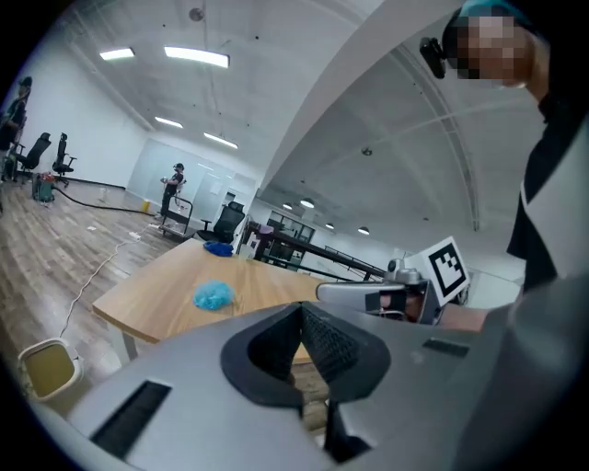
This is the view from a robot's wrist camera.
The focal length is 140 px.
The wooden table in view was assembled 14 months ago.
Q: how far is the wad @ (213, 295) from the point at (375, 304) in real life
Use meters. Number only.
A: 0.42
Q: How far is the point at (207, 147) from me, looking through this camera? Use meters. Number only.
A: 4.20
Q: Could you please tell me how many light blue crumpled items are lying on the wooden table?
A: There is one light blue crumpled item on the table.
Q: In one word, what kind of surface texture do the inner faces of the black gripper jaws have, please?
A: Ridged
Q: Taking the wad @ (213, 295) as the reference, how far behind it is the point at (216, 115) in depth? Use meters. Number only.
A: 2.87
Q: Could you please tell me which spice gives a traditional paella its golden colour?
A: Saffron
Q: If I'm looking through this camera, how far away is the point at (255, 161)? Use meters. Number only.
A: 5.00
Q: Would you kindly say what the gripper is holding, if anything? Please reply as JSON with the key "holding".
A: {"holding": null}
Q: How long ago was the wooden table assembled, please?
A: 14 months ago
